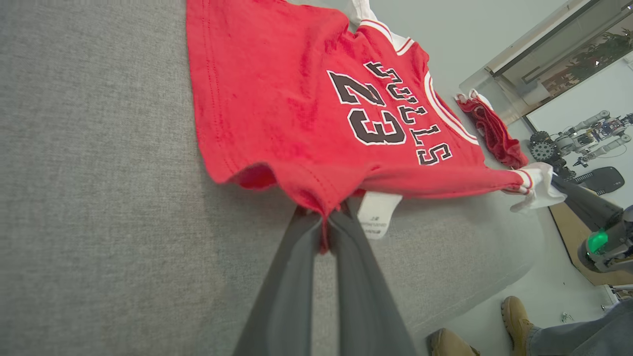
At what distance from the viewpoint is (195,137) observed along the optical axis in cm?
15.1

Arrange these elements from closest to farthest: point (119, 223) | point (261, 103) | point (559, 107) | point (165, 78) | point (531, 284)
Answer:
point (119, 223) < point (165, 78) < point (261, 103) < point (531, 284) < point (559, 107)

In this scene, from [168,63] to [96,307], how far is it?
0.148 meters

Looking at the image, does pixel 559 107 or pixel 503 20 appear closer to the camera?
pixel 503 20

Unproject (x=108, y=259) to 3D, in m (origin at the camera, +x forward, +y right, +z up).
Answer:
(0.107, -0.097, -0.044)

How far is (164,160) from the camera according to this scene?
0.444ft

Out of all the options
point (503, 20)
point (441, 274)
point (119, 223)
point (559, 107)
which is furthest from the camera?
point (559, 107)

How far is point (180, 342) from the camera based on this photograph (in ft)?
0.369

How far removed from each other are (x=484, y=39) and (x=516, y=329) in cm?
107.7

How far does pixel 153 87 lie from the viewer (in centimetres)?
14.9

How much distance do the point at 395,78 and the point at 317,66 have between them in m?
0.146

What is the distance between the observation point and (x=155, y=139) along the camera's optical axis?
137mm

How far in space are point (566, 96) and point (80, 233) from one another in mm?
4729

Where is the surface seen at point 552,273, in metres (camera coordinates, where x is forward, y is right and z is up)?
(1.287, 1.340, -0.613)

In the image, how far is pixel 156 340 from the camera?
107 mm

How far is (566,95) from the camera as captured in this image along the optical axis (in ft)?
10.203

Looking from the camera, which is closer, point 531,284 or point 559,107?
point 531,284

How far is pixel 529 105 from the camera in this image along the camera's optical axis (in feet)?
11.400

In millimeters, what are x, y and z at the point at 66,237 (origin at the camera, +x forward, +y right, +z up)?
(101, -113, -32)

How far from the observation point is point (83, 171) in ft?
0.370

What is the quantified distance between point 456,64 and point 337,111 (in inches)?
40.48

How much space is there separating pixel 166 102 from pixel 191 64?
3.9cm

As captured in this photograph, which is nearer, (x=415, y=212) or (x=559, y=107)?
(x=415, y=212)
